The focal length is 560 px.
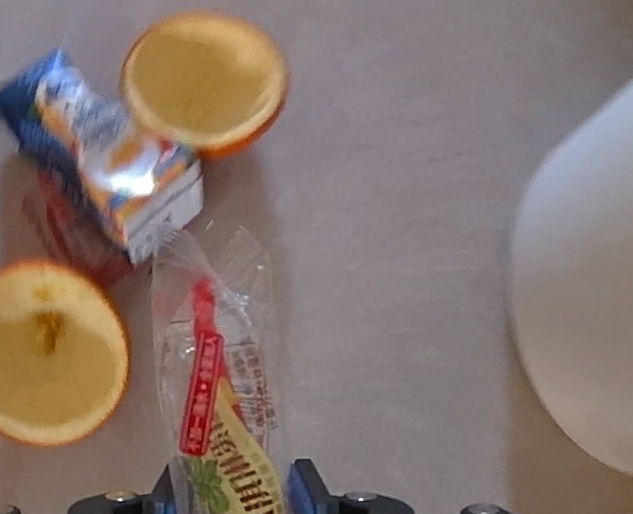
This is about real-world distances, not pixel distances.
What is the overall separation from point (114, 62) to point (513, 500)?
326mm

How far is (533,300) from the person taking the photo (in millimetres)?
267

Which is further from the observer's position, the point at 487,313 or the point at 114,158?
the point at 487,313

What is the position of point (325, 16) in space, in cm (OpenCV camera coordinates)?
(0.8, -14.1, 30.5)

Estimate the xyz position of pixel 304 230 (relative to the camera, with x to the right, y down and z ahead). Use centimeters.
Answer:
(-0.6, -1.4, 28.5)

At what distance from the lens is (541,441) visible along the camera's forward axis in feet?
0.94

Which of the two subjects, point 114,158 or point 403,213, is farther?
point 403,213

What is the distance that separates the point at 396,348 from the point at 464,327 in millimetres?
40

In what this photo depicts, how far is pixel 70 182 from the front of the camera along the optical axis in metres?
0.24

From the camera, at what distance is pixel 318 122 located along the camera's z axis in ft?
0.97

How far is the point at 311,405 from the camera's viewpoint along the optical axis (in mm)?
261

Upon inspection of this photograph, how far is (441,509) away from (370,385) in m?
0.08

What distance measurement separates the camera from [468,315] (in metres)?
0.29

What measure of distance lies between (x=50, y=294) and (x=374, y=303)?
0.514 feet

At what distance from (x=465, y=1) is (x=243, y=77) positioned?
0.17 m

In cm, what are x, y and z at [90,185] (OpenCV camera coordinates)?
(-9.1, -3.1, 21.4)

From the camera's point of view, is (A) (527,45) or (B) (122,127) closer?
(B) (122,127)

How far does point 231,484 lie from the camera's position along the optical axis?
11.8 cm

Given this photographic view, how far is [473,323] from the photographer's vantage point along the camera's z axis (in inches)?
11.40

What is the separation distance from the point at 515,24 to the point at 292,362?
0.26 metres

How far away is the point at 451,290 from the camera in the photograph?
29.1 centimetres
